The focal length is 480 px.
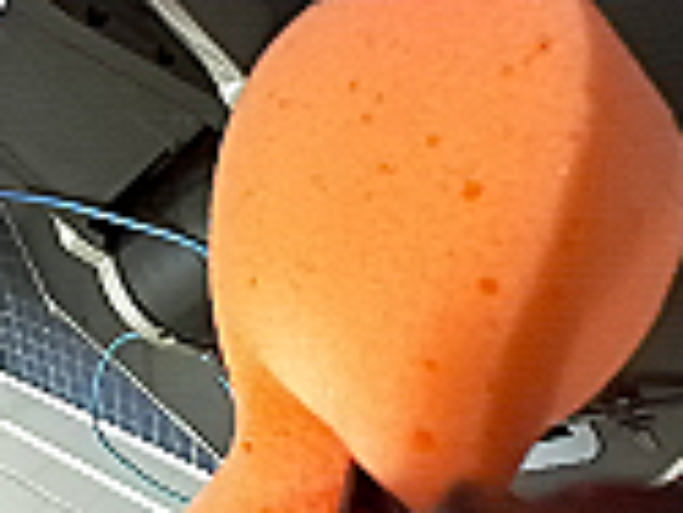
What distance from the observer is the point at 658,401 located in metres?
0.247

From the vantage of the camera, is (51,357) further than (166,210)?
Yes

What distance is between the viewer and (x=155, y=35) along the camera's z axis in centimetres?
19.8

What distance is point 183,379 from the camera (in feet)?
1.358

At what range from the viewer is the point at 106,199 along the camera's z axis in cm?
25.0

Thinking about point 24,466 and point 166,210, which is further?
point 24,466

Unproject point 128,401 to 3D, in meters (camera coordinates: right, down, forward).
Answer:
(-0.476, 0.324, 1.036)

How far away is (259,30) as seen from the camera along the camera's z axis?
20.5cm

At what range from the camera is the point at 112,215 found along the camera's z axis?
25.4 centimetres

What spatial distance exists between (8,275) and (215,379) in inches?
37.54

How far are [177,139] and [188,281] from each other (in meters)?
0.083

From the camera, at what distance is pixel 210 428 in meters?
0.416

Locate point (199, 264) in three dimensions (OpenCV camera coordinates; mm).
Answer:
(-78, 5, 259)

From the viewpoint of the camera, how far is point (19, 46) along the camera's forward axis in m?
0.198

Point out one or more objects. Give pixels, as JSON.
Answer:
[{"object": "orange-red soft sponge", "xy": [445, 248]}]

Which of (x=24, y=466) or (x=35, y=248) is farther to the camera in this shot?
(x=24, y=466)

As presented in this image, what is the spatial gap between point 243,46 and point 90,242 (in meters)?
0.153

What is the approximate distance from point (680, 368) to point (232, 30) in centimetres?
27.2
